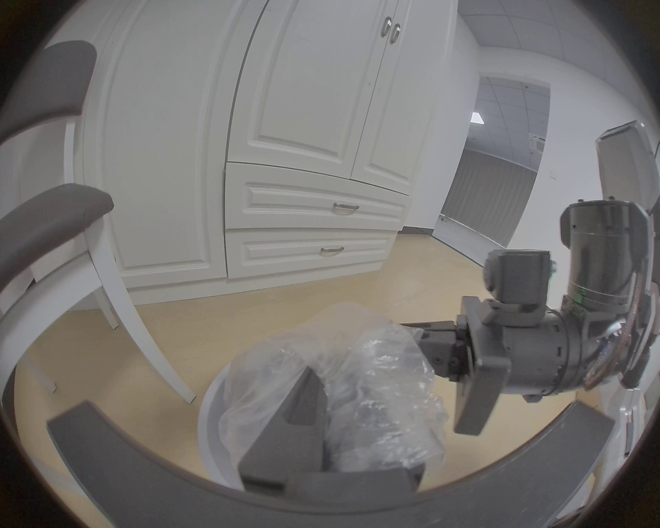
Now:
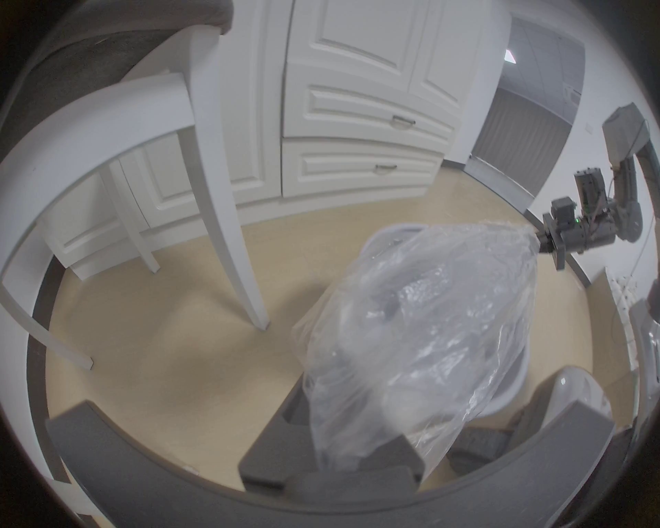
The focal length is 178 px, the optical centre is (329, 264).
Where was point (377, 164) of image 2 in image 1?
[322, 248]
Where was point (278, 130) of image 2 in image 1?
[221, 222]
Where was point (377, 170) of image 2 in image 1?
[323, 253]
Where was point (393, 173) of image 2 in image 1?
[340, 253]
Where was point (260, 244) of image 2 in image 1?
[203, 320]
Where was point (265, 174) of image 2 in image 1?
[211, 259]
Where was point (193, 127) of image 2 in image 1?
[101, 287]
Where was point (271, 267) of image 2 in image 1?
[207, 345]
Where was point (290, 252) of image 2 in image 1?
[227, 332]
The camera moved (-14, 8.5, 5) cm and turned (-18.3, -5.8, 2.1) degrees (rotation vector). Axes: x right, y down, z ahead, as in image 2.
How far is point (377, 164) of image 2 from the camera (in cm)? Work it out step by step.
Match in image 1: (322, 248)
Lens distortion: too large to triangulate
Depth by eye ≈ 58.9 cm
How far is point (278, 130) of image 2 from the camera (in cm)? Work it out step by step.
Match in image 1: (221, 222)
Lens distortion: too large to triangulate
Depth by eye ≈ 36.9 cm
